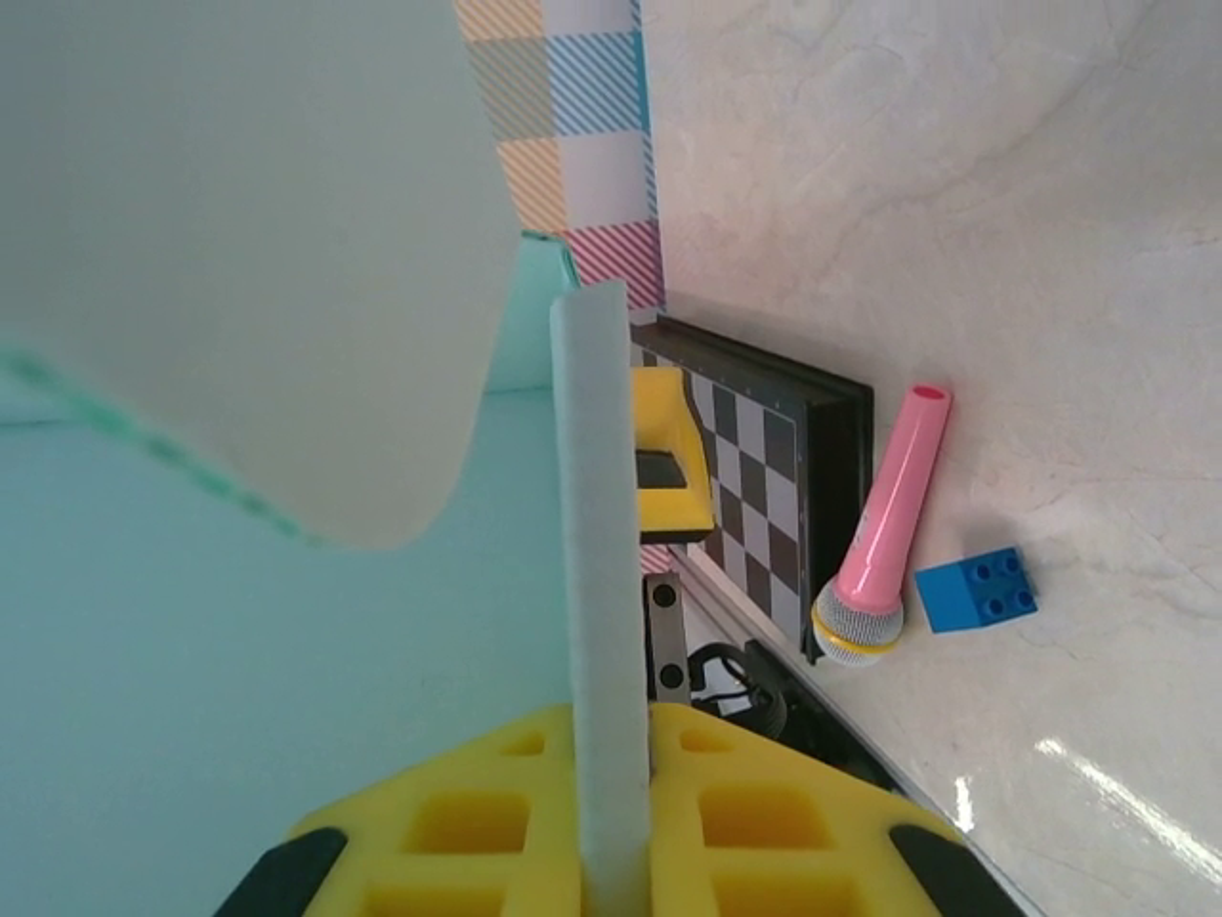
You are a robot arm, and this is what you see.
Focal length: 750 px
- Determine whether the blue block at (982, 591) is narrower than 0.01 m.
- Nope.
